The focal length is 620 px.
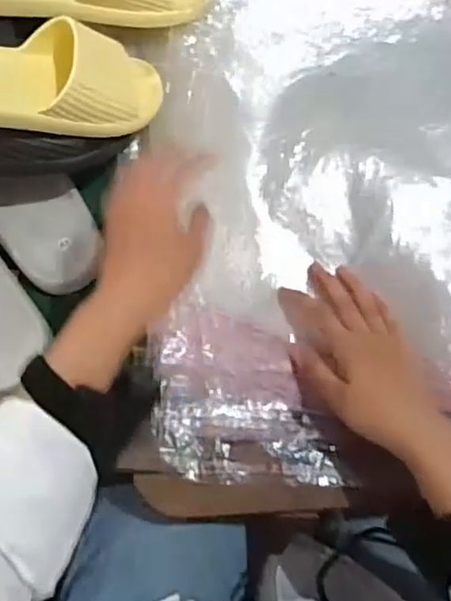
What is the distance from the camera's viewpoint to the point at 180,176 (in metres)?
0.458

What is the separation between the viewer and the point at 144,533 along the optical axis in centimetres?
59.4

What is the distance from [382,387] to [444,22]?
360 millimetres

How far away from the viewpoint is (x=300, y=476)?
558 millimetres

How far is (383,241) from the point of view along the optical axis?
57.1cm

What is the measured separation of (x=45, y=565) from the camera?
0.399 meters

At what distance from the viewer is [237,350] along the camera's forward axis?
1.747 feet

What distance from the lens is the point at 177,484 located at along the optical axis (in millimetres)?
546

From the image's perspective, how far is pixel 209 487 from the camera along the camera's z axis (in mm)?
550

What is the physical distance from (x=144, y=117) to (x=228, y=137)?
0.082 m

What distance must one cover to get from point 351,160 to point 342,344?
16.9 centimetres

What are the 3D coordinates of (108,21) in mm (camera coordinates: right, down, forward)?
(-115, -278, 573)

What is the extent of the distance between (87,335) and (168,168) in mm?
138

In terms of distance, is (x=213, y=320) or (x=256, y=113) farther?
(x=256, y=113)

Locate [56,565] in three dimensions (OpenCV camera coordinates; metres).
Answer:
(-0.107, 0.158, 0.408)

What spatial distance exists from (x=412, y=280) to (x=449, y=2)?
0.937 feet

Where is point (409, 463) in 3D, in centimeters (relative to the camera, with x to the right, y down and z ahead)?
(12.5, 10.8, 49.7)

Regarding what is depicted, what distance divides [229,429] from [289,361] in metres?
0.075

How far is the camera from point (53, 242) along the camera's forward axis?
22.65 inches
